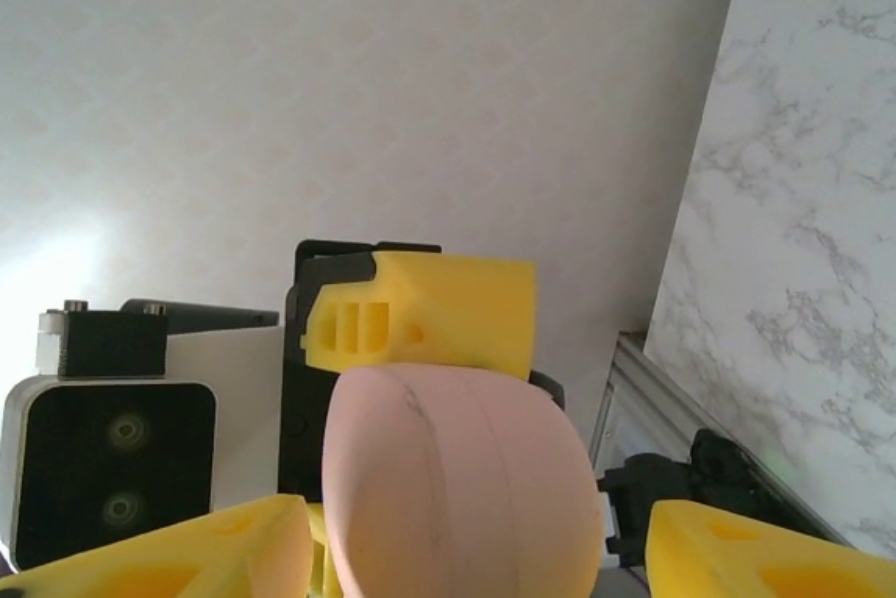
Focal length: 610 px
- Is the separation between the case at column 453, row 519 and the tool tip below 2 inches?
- yes
